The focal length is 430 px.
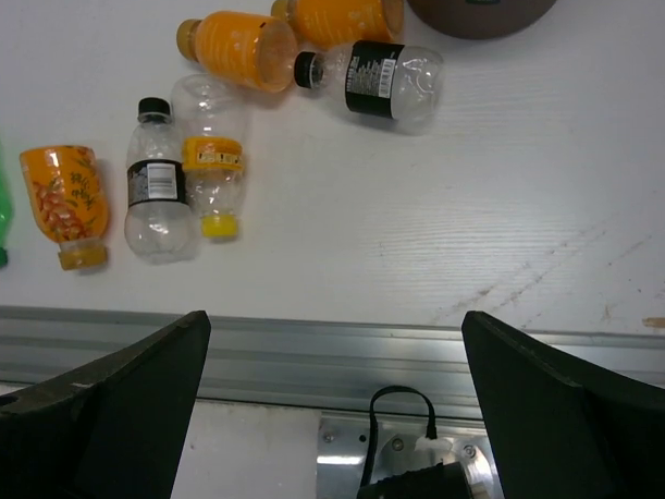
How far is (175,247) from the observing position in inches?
16.15

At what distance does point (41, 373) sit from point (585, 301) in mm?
537

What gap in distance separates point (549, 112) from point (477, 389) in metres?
0.33

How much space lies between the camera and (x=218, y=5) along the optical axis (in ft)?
1.51

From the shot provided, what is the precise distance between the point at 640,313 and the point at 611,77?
20.8 cm

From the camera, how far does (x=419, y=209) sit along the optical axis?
394mm

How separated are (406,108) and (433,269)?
143 millimetres

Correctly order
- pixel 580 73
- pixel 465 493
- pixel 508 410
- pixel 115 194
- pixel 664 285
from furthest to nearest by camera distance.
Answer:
pixel 115 194 → pixel 580 73 → pixel 664 285 → pixel 465 493 → pixel 508 410

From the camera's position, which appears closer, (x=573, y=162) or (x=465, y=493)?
(x=465, y=493)

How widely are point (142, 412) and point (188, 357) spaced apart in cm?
3.1

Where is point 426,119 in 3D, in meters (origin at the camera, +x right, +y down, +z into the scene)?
(0.088, -0.123, 0.402)

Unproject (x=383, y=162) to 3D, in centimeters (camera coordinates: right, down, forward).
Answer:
(4.8, -8.2, 40.5)

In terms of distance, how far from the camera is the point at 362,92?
0.37 meters

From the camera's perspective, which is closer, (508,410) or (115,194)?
(508,410)

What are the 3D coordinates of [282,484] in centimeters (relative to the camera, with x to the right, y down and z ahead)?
(-4.5, 21.3, 38.5)

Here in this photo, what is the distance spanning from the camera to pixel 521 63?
1.283 feet

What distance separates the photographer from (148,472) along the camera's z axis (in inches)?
4.08

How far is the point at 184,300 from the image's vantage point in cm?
42.8

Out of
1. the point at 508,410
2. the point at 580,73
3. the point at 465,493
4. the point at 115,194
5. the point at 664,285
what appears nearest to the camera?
the point at 508,410

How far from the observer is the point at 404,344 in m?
0.38

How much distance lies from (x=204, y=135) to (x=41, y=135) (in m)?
0.21

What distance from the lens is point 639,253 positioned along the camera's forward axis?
354 millimetres

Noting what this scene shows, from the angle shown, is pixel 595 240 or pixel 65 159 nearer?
pixel 595 240
